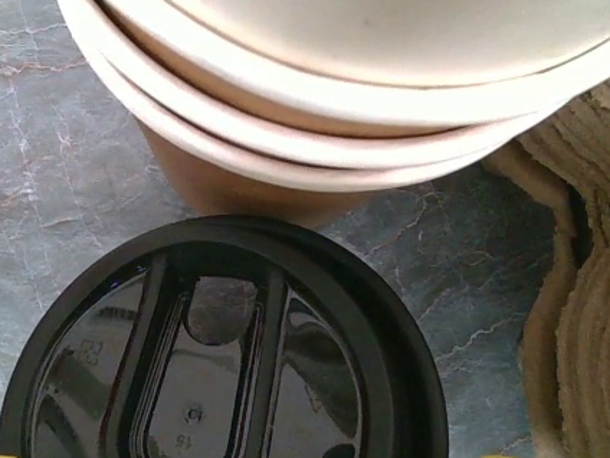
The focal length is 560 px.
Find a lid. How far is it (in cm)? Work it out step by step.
Position in the image: (222, 418)
Edges: (0, 419), (443, 419)
Size in pixels = 443 - 0 = 443 px
Real size ≈ 8.5 cm
Depth = focal length * real size / size in pixels = 560 * 8.5 / 443 = 10.7 cm
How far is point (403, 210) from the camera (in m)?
0.18
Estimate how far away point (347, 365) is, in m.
0.11
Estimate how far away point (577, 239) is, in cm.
13.5
